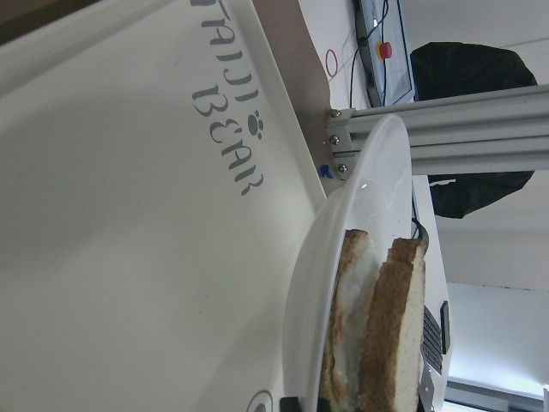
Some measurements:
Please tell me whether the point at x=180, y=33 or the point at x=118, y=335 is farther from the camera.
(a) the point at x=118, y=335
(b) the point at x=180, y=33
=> b
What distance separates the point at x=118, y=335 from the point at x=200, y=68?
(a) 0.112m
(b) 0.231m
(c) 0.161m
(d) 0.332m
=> c
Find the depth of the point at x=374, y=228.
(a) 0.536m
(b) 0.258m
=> b
